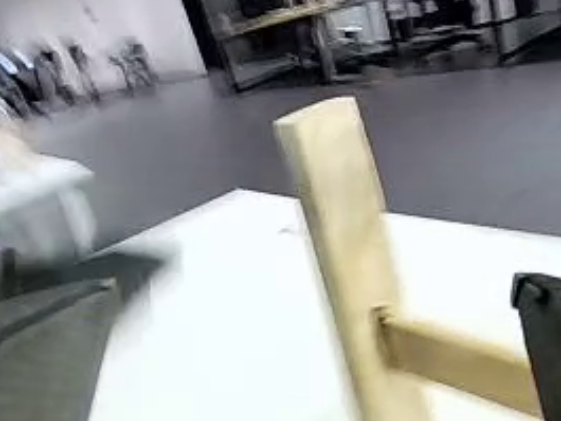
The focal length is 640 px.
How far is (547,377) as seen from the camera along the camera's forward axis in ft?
0.288

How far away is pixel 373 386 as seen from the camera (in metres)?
0.251

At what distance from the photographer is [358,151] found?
23.3 cm

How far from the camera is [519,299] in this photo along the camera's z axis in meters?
0.097

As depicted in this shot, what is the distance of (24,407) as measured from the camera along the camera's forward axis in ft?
0.249

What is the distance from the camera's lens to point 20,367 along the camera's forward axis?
0.247ft
